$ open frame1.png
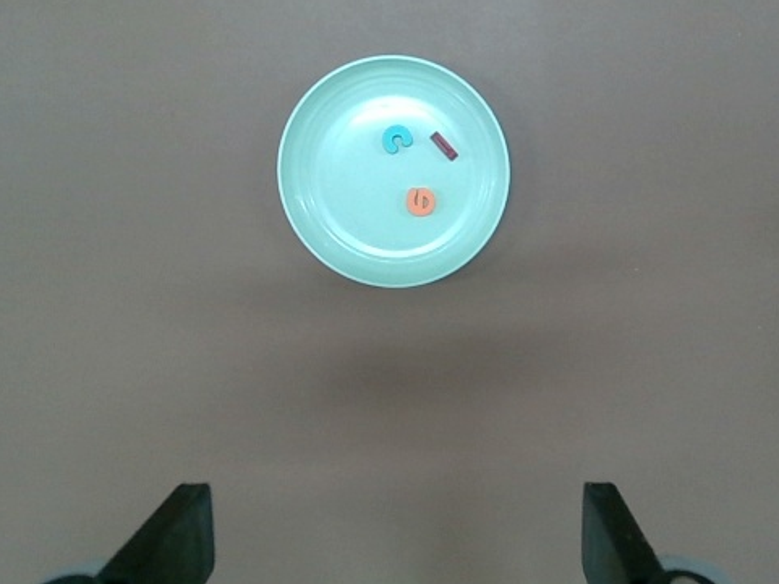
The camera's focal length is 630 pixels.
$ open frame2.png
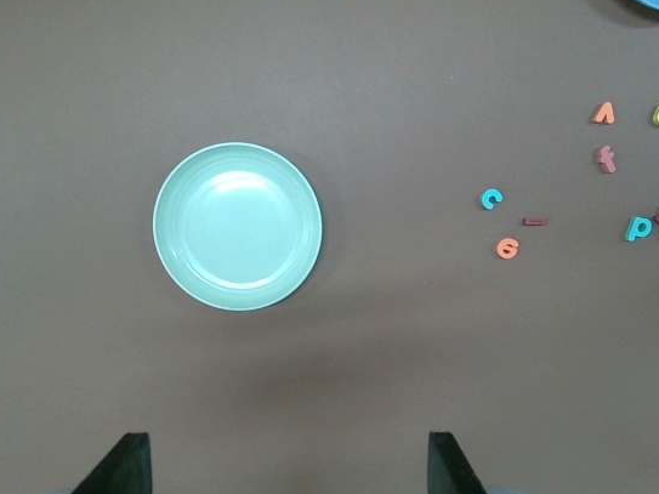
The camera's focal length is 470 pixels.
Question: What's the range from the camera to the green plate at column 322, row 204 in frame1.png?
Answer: About 55.3 centimetres

